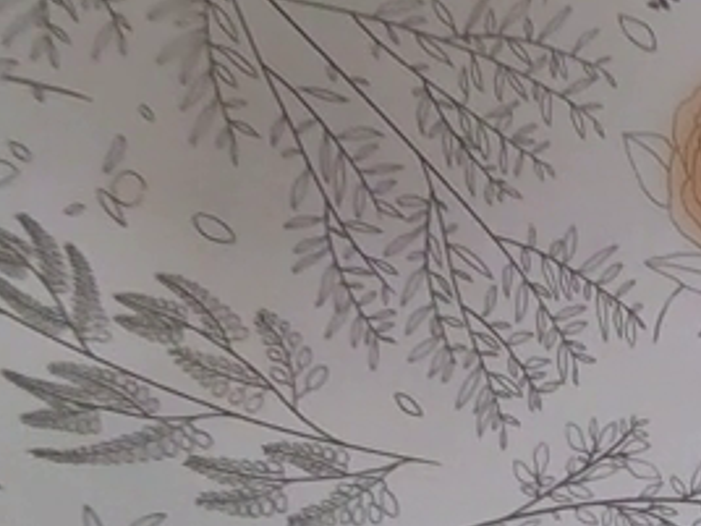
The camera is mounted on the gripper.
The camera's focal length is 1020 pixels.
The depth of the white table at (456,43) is 7.6 inches.
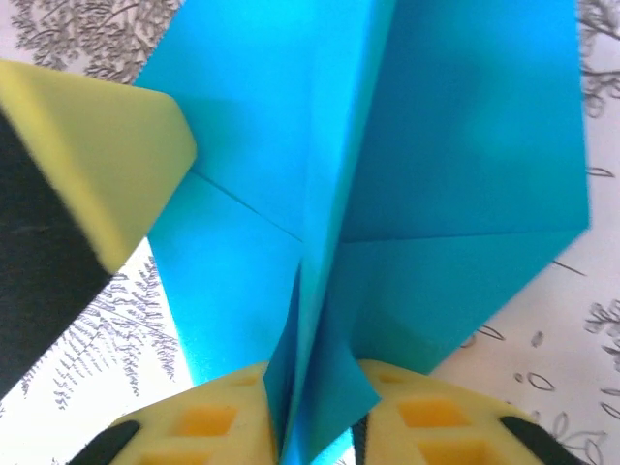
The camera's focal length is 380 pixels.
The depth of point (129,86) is 2.9 inches.
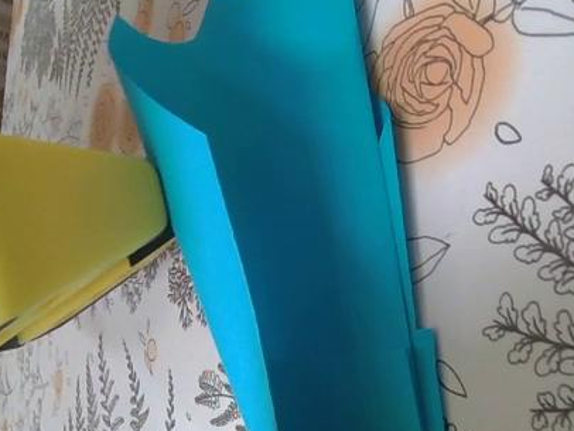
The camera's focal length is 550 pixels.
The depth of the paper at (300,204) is 4.1 inches.
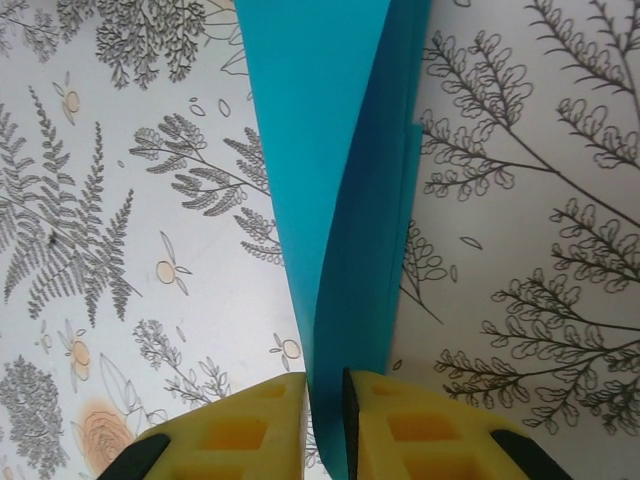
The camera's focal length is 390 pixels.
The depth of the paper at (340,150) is 3.3 inches.
